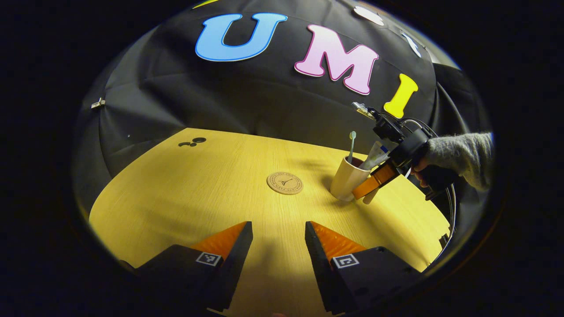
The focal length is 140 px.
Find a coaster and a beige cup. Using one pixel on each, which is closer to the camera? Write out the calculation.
Coaster: pixel (284, 183), depth: about 33.7 cm
Beige cup: pixel (349, 177), depth: about 29.3 cm
Compare the depths: 29.3 < 33.7
Closer: beige cup
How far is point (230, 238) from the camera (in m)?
0.10
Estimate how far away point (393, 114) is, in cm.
54.2
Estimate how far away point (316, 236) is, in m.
0.11
